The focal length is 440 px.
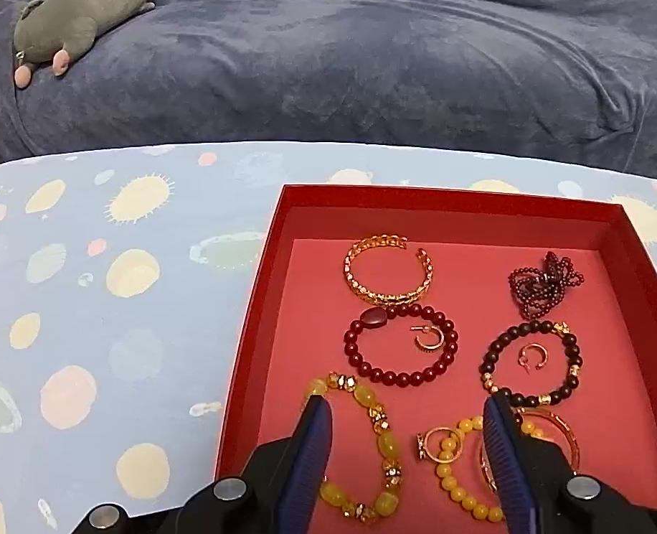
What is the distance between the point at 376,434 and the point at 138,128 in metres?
0.82

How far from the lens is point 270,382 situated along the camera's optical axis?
24.6 centimetres

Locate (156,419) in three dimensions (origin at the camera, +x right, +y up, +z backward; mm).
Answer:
(-104, -86, -236)

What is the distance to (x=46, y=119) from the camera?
0.81 m

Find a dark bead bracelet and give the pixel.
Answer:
(531, 362)

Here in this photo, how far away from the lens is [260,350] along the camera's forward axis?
23.8 centimetres

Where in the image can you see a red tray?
(265, 283)

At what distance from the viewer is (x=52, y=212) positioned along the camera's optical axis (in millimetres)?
381

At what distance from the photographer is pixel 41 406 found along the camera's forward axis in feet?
0.80

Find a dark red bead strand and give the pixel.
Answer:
(545, 283)

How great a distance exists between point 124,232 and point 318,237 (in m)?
0.17

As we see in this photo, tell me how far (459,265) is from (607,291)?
0.11 meters

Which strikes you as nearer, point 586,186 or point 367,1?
point 586,186

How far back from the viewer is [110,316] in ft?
0.95

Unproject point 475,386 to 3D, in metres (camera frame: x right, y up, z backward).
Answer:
(0.083, -0.068, -0.234)

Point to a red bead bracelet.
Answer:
[402, 345]

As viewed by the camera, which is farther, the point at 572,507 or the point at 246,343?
the point at 246,343

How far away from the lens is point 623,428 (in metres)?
0.20

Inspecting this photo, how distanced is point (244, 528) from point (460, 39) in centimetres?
84.0

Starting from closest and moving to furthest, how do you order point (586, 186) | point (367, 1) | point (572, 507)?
point (572, 507), point (586, 186), point (367, 1)

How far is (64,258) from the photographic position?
1.097 ft

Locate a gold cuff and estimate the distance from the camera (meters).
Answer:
(389,270), 0.295 meters

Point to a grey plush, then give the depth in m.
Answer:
(82, 13), 0.789 m
